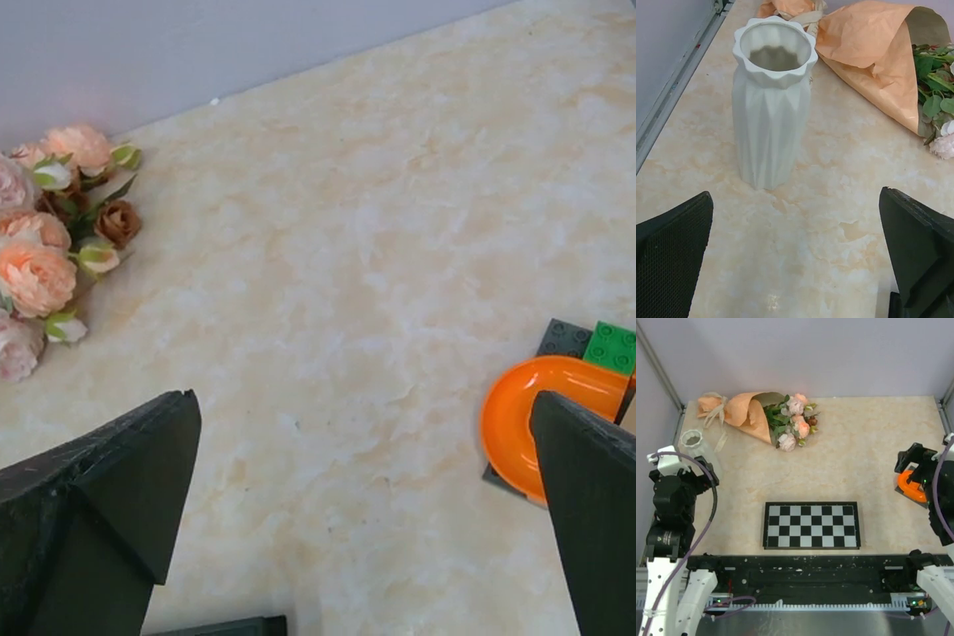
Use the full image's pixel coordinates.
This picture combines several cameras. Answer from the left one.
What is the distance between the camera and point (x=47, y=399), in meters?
0.542 meters
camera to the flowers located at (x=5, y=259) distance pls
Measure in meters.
0.496 meters
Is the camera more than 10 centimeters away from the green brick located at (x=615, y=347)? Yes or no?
yes
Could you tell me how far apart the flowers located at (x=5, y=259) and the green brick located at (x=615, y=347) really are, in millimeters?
475 millimeters
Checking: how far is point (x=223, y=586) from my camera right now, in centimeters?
40.9 centimeters
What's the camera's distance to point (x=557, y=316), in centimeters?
41.1 centimeters
